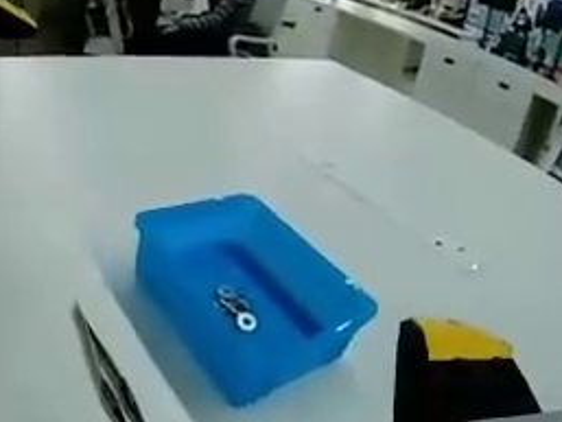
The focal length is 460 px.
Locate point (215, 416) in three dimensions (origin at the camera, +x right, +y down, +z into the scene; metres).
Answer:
(-0.033, 0.134, 0.279)

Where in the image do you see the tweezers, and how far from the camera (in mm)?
[110,381], 272 mm

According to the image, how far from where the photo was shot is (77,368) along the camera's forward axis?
27.1cm

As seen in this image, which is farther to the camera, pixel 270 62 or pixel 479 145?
pixel 270 62

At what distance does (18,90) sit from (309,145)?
45.1 cm

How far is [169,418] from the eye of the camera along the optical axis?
0.27 m

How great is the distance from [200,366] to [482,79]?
261.0 cm

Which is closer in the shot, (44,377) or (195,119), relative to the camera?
(44,377)

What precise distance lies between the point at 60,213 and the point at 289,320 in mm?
228

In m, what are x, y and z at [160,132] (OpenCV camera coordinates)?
(-0.162, -0.106, 0.604)

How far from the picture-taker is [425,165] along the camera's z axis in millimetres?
775

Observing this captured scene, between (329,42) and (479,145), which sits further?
(329,42)

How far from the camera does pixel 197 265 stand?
397 mm

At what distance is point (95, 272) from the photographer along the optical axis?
0.35 meters

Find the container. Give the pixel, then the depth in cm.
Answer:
(250,291), 39.0 cm

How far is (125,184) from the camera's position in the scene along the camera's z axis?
1.545ft

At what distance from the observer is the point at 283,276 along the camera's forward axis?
0.40m

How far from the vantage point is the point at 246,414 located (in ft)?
0.95

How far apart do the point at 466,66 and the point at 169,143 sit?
2414 mm
